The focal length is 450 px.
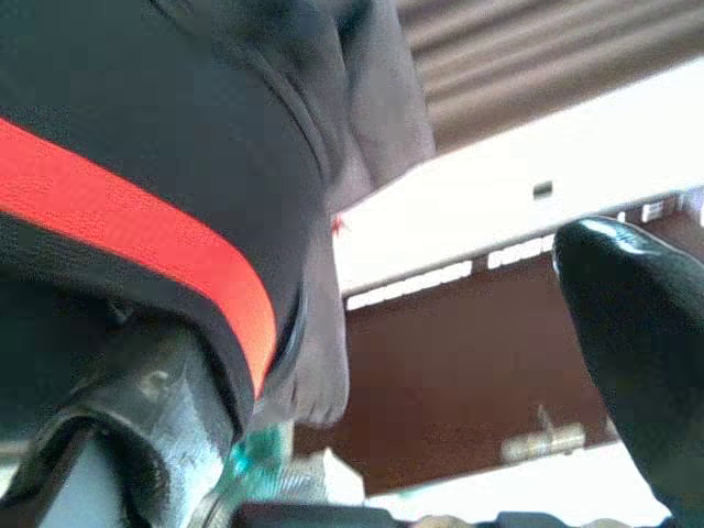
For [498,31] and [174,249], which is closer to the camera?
[174,249]

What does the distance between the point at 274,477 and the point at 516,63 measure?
117.4 cm

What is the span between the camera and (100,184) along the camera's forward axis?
2.55 inches

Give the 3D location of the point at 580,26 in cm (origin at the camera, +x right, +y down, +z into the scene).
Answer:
(57.5, -59.0, 112.4)

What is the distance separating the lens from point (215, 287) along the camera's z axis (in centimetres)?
6.9

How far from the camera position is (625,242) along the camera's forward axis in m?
0.080

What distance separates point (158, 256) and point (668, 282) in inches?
3.04

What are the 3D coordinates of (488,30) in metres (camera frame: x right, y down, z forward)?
(0.339, -0.572, 1.108)

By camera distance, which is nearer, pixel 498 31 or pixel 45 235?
pixel 45 235

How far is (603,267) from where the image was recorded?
0.082 m

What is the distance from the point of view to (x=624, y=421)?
0.239 feet

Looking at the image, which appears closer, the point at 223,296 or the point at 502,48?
the point at 223,296

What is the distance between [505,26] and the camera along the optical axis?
3.633 feet

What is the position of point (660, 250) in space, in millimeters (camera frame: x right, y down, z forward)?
(51, -2, 74)

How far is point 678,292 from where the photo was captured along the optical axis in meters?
0.067

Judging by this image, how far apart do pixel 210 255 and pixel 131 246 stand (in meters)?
0.012

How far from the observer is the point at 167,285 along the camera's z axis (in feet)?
0.207

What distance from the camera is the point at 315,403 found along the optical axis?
840 mm

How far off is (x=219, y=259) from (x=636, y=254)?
0.231ft

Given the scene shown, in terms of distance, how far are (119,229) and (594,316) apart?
83mm
